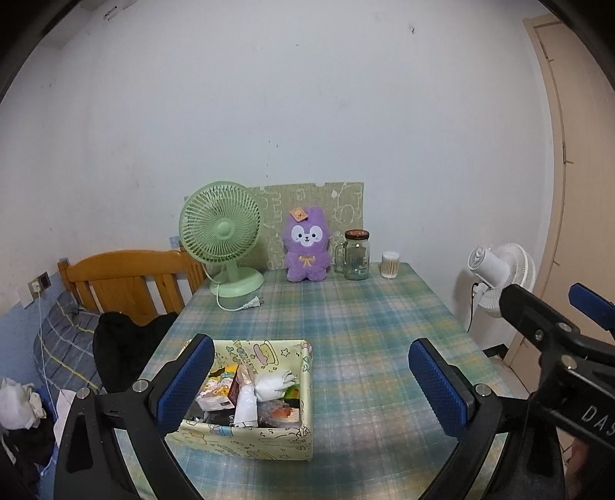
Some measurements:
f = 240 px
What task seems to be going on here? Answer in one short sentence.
A two-jawed gripper seems to be set up to handle items on the table.
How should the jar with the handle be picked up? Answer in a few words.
Gently, by its handle or sides
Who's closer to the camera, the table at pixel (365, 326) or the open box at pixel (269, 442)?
The open box
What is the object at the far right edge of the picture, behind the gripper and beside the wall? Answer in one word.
Door
